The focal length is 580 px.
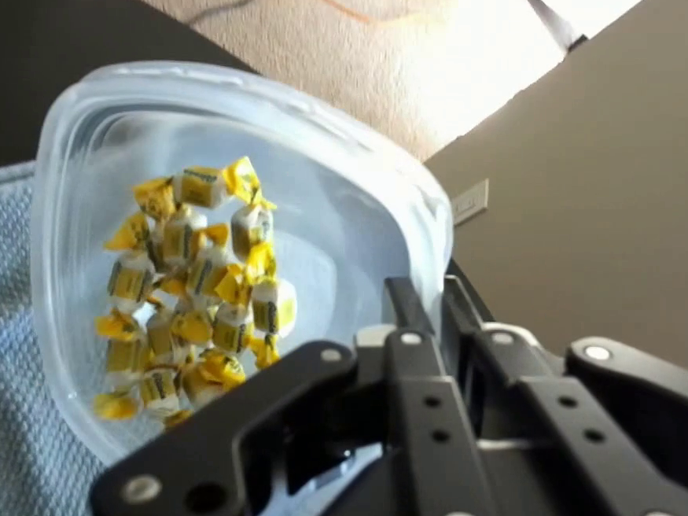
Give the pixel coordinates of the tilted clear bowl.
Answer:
(324,219)

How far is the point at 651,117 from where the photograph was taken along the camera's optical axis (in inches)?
40.43

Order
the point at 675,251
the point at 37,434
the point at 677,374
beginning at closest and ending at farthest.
the point at 677,374 → the point at 37,434 → the point at 675,251

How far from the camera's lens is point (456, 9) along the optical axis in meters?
1.982

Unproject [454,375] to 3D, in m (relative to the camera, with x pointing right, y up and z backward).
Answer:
(0.028, -0.030, -0.148)

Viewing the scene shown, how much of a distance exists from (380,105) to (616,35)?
0.592m

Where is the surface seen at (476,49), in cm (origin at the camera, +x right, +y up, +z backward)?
(43.8, 69.3, -195.1)

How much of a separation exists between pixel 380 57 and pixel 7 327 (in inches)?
60.28

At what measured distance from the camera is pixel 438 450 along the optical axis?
86 mm

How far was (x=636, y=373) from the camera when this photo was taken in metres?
0.116

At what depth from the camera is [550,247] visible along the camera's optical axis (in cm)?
105.3

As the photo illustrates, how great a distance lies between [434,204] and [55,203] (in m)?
0.134

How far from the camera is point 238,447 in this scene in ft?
0.305

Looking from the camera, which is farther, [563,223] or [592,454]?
[563,223]

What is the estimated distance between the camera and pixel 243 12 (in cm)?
141.4

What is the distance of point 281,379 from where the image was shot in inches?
4.41

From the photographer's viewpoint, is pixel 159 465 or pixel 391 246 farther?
pixel 391 246

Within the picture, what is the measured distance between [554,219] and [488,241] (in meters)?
0.152
